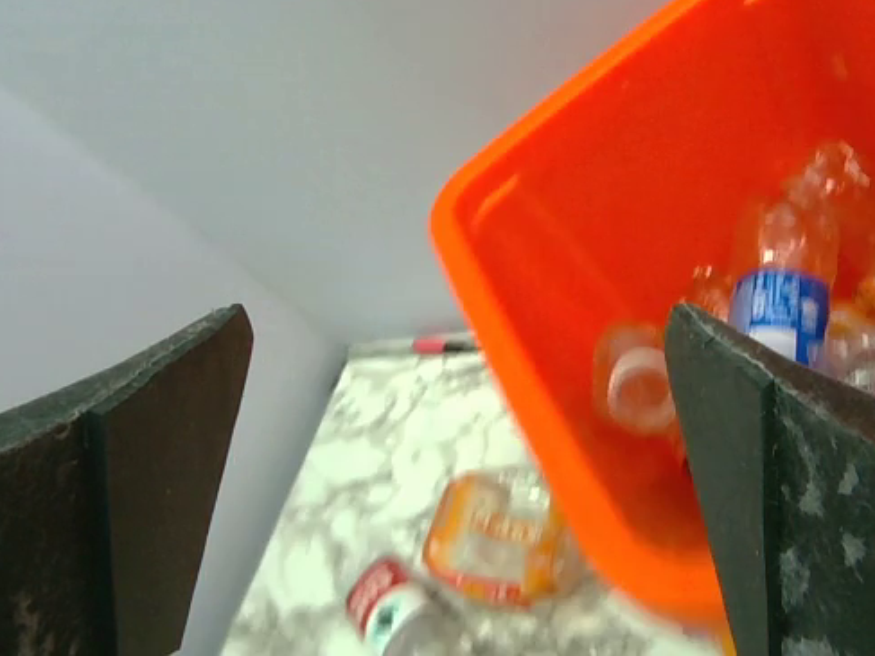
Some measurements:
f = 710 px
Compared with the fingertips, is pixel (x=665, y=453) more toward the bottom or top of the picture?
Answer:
Pixel (x=665, y=453) is closer to the bottom edge than the fingertips.
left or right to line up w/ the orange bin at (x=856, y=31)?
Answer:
Right.
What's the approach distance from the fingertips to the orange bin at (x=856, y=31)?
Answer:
Around 11.1 inches forward.
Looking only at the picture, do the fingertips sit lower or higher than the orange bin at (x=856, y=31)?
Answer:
The fingertips are lower in the picture.
